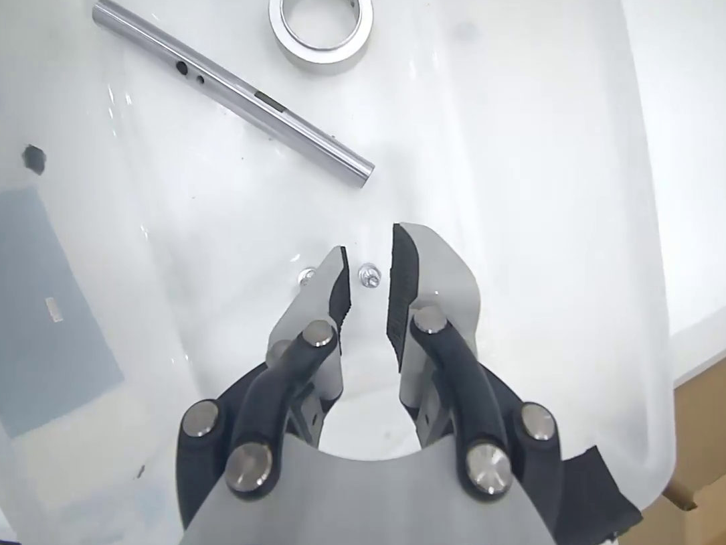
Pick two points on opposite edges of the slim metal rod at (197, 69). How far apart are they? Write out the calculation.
Physical size: about 16.5 cm
Opposite edges: (95, 3), (366, 179)
Size in the image = sqrt((366 - 95)^2 + (179 - 3)^2) = 323 px
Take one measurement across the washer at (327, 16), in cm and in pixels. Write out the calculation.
Physical size: about 5.2 cm
Opposite edges: (274, 33), (371, 3)
Size in the image = sqrt((371 - 274)^2 + (33 - 3)^2) = 102 px
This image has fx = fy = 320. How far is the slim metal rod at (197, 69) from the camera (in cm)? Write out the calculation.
Depth = focal length * physical size / size in the image = 320 * 16.5 / 323 = 16.3 cm
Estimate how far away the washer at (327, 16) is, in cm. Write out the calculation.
Depth = focal length * physical size / size in the image = 320 * 5.2 / 102 = 16.3 cm
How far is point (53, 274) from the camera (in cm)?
16.0
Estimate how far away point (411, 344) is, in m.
0.085
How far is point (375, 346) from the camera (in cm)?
19.1
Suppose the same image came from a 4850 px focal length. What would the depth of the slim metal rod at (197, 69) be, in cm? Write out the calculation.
Depth = focal length * physical size / size in the image = 4850 * 16.5 / 323 = 247.8 cm
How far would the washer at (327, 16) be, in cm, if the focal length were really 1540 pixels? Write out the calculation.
Depth = focal length * physical size / size in the image = 1540 * 5.2 / 102 = 78.5 cm
